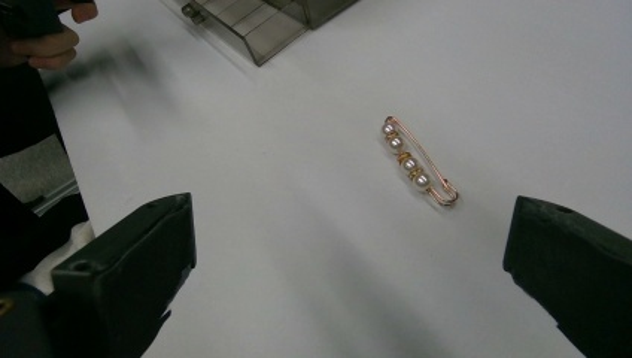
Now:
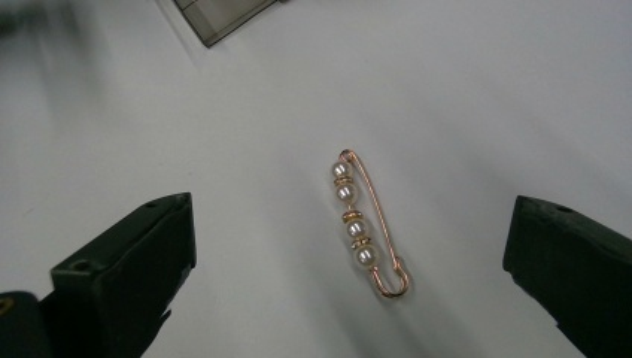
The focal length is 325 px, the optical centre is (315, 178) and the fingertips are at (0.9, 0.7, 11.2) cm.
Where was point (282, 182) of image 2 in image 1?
[342, 146]
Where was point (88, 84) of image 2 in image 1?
[163, 102]
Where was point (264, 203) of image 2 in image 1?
[331, 162]
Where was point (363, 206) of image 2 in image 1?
[411, 152]
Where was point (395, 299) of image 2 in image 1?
[449, 207]
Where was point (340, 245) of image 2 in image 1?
[399, 179]
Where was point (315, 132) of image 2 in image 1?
[361, 109]
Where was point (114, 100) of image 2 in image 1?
[187, 111]
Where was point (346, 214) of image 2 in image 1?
[400, 155]
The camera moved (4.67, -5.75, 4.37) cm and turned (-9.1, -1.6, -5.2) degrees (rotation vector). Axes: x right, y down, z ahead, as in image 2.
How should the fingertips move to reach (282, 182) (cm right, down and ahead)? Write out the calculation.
In image 1: (342, 146)
Lens distortion: small
Without the rotation = (342, 146) rotated by (9.1, 1.6, 5.2) degrees = (357, 96)
Disparity in y = 96 - 182 = -86 px
Pixels from centre = 96 - 178 = -82 px
Depth = (focal length * move down - pixels from centre * move ahead) / disparity = (325 * (-5.75) - (-82) * 4.37) / (-86) = (-1868.75 - (-358.34)) / (-86) = -1510.41 / (-86) = 17.6 cm
Right of the camera = (x - centre x) * depth / focal length = (282 - 315) * 17.6 / 325 = -1.8 cm
Down from the camera = (y - centre y) * depth / focal length = (182 - 178) * 17.6 / 325 = 0.2 cm
From the fingertips = (right, down, depth) - fingertips = (-1.8, 0.2, 17.6) - (0.9, 0.7, 11.2) = (-2.7, -0.5, 6.4) cm
Would closing now pinch that exact spot? no
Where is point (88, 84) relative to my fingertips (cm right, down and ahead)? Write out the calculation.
In image 1: (163, 102)
Lens distortion: small
Without the rotation = (163, 102) rotated by (9.1, 1.6, 5.2) degrees = (176, 32)
Disparity in x = 176 - 88 = 88 px
Pixels from centre = 176 - 315 = -139 px
Depth = (focal length * move right - pixels from centre * move ahead) / disparity = (325 * 4.67 - (-139) * 4.37) / 88 = (1517.75 - (-607.43)) / 88 = 2125.18 / 88 = 24.1 cm
Right of the camera ~ -17.0 cm
Down from the camera ~ -7.1 cm
From the fingertips = (right, down, depth) - fingertips = (-17.0, -7.1, 24.1) - (0.9, 0.7, 11.2) = (-17.9, -7.8, 12.9) cm
Would closing now pinch that exact spot? no
